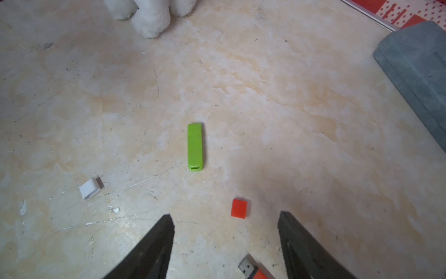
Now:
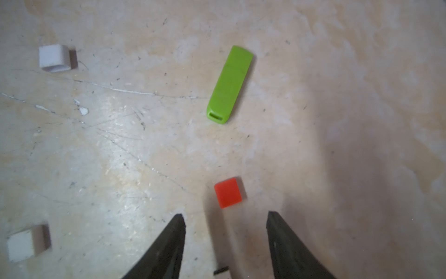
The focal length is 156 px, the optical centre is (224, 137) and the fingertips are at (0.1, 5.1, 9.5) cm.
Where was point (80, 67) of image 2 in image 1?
[105, 185]
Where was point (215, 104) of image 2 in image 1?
[191, 161]
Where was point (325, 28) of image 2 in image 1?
[232, 87]
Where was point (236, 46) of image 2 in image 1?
[190, 123]
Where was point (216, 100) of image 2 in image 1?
[191, 158]
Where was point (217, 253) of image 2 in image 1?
[234, 253]
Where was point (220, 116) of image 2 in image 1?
[197, 166]
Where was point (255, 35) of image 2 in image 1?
[198, 111]
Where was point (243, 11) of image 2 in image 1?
[185, 103]
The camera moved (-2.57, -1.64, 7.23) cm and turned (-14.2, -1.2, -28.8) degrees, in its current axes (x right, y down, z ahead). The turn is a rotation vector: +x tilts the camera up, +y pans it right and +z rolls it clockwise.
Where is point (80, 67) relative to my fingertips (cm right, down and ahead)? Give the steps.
Match in image 1: (105, 185)
Lens distortion: small
With the camera's turn undone = (105, 185) rotated by (14.2, 1.2, 28.8) degrees = (111, 85)
Parallax in x = 111 - 80 = 31 px
Pixels from centre = 111 - 224 = -113 px
Depth = (focal length * move right - pixels from centre * move ahead) / parallax = (156 * (-2.57) - (-113) * 7.23) / 31 = (-400.92 - (-816.99)) / 31 = 416.07 / 31 = 13.4 cm
Right of the camera ≈ -12.4 cm
Down from the camera ≈ -5.6 cm
From the fingertips = (right, down, depth) - fingertips = (-12.4, -5.6, 13.4) - (0.1, 5.1, 9.5) = (-12.5, -10.7, 3.9) cm
Between the fingers? no
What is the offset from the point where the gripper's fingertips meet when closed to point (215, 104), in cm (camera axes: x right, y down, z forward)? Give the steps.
Match in image 1: (191, 161)
Lens distortion: small, but non-square pixels can throw off triangulation
Estimated depth ≈ 11.8 cm
Right of the camera ≈ -0.7 cm
Down from the camera ≈ -2.3 cm
From the fingertips = (right, down, depth) - fingertips = (-0.7, -2.3, 11.8) - (0.1, 5.1, 9.5) = (-0.8, -7.4, 2.3) cm
Between the fingers? no
